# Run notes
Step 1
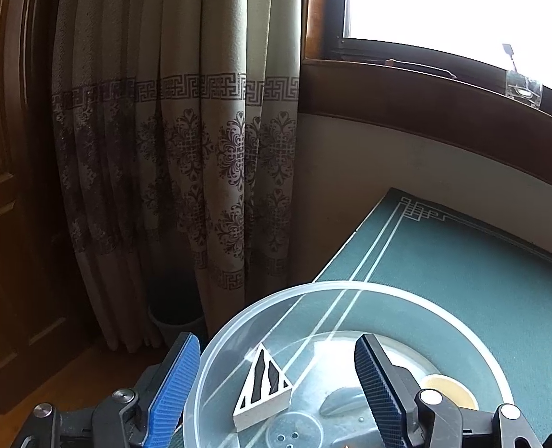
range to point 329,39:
54.5 cm.
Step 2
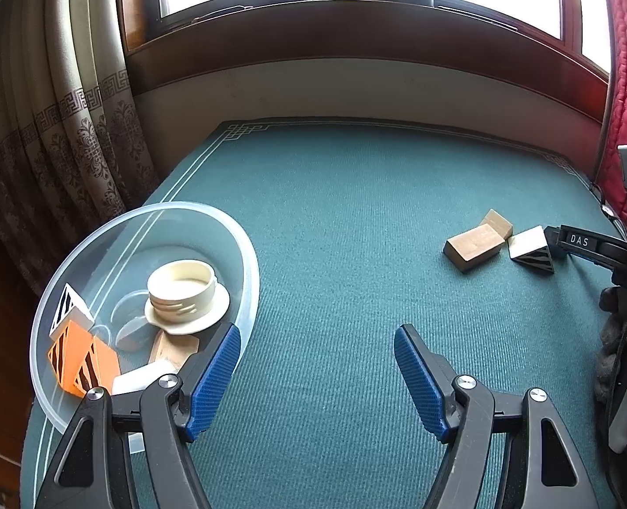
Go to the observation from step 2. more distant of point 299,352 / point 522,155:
Point 522,155.
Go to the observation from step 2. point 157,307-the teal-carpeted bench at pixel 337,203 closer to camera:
Point 157,307.
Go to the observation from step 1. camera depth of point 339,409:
17.1 cm.
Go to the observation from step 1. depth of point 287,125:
54.7 cm.
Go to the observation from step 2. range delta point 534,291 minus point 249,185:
-13.1 cm.
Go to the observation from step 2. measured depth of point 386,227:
24.5 cm.
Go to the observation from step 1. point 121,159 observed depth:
61.6 cm.
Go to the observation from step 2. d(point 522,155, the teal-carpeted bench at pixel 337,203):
39.3 cm.
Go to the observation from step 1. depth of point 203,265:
67.7 cm.
